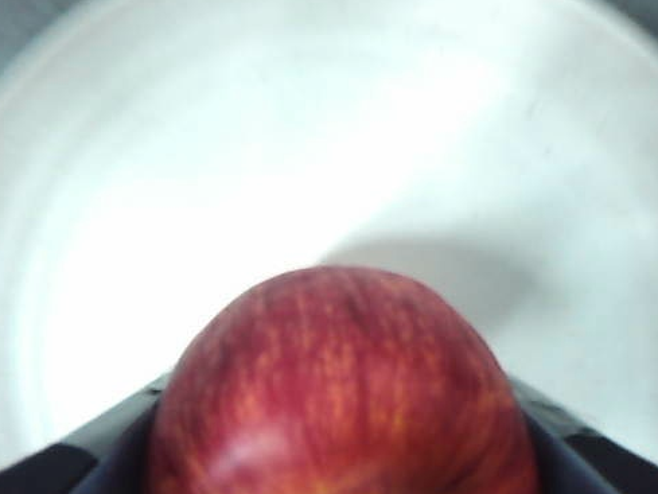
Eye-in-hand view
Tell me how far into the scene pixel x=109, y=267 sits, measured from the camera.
around 0.163 m

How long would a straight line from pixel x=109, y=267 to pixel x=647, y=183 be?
around 0.135 m

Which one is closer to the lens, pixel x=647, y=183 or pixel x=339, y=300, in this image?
pixel x=339, y=300

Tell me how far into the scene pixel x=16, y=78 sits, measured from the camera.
around 0.155 m

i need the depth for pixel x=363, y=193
around 0.150 m

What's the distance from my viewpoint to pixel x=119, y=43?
around 0.151 m

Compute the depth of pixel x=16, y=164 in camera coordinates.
around 0.154 m

